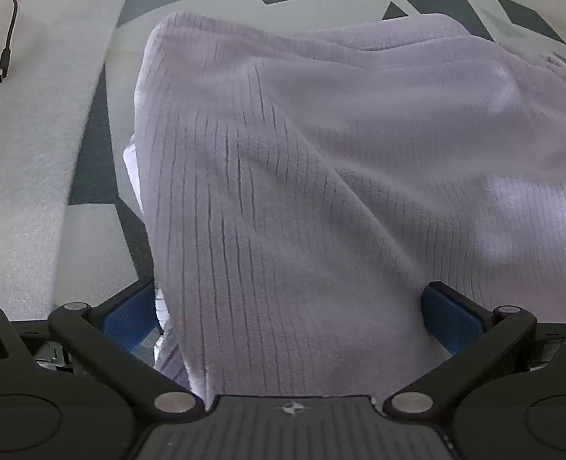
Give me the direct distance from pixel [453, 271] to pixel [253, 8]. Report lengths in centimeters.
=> It comes to 22.6 cm.
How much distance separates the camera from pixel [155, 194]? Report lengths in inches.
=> Pixel [155, 194] sits about 4.8 in away.
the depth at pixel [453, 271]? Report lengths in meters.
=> Roughly 0.156 m from the viewpoint.
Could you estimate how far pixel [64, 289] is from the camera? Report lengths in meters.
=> 0.145 m, roughly.
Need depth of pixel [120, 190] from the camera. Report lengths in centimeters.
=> It's about 17.2 cm away.
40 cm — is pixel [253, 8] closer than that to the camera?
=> yes
